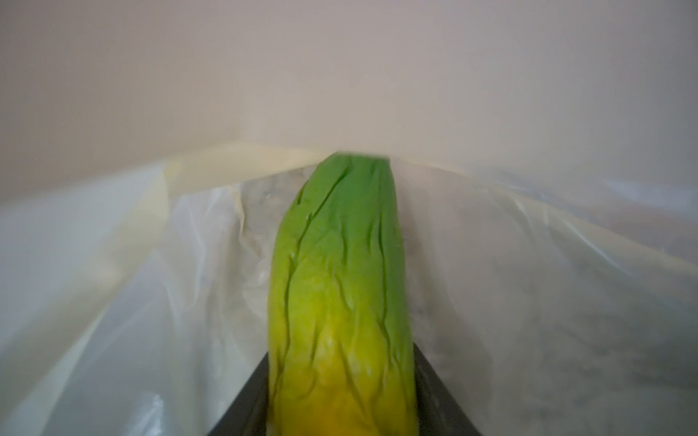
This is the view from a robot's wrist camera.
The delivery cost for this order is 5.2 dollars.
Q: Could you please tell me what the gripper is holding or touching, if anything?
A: A wrinkled green and yellow object
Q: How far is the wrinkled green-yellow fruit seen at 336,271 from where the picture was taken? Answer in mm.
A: 72 mm.
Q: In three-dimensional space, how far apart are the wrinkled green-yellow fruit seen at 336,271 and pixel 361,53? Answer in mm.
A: 131 mm.
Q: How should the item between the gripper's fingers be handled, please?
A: Please hold it gently and avoid squeezing hard, as its wrinkled surface may be soft.
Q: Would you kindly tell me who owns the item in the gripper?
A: I'm sorry, but I can't tell who owns it from the photo.
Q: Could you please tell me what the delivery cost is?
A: The delivery cost is 5.2 dollars.
